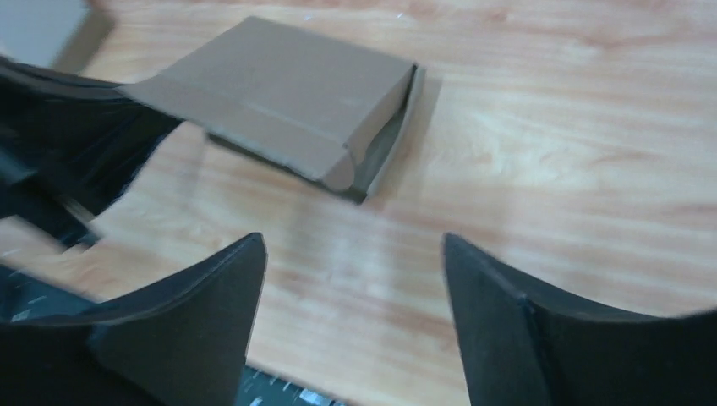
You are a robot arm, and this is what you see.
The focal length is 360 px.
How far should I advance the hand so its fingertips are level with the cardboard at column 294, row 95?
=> 8.0 cm.
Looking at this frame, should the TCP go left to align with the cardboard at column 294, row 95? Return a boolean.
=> True
